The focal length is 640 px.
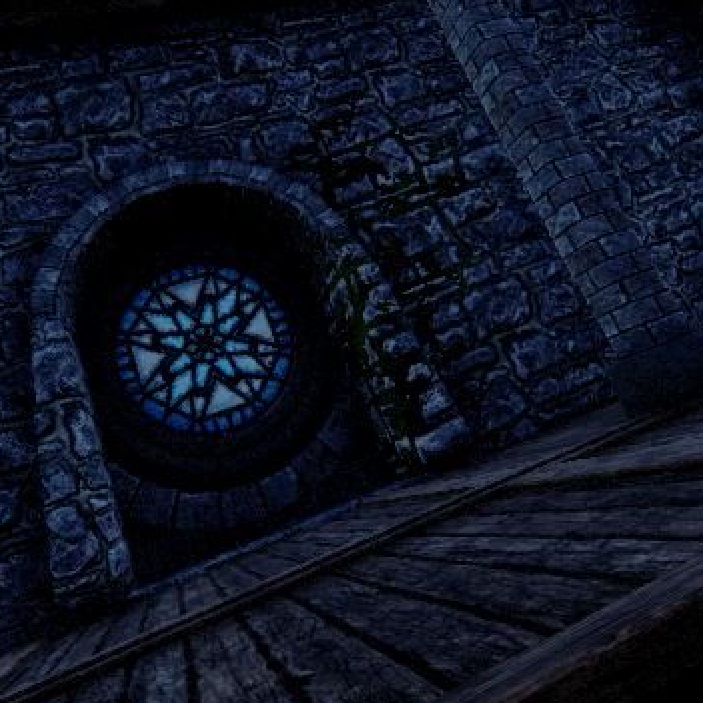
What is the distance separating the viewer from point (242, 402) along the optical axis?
7356 mm

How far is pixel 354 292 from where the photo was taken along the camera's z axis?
6.63 metres

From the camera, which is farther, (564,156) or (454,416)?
(454,416)

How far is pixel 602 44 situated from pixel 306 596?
878cm

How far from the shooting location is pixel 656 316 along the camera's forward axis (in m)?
4.24

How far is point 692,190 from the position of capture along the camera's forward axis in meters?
8.37

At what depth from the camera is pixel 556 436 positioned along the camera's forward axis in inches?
219

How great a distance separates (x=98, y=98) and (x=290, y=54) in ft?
7.80

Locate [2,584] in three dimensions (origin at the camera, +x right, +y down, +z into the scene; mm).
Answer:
(-2851, 1859, 5353)

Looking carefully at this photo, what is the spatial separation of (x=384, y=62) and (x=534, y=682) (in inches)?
308

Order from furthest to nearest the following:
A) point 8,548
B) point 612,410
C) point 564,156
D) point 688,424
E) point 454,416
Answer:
point 454,416 → point 612,410 → point 8,548 → point 564,156 → point 688,424

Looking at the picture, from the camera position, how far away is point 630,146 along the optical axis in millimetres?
8321

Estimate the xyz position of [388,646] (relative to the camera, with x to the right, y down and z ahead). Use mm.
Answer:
(82, 698, 1701)

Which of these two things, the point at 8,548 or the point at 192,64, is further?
the point at 192,64

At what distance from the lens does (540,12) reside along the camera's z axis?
8.61 metres

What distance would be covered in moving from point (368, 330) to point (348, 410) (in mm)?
1170

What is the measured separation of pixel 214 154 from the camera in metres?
6.78

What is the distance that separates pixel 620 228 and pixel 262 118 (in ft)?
14.2

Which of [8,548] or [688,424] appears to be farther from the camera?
[8,548]

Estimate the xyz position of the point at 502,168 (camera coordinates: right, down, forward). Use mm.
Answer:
(1833, -2259, 7716)

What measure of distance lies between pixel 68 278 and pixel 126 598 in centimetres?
288

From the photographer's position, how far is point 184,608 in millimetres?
3848

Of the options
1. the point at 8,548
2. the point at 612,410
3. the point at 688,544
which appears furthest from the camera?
the point at 612,410
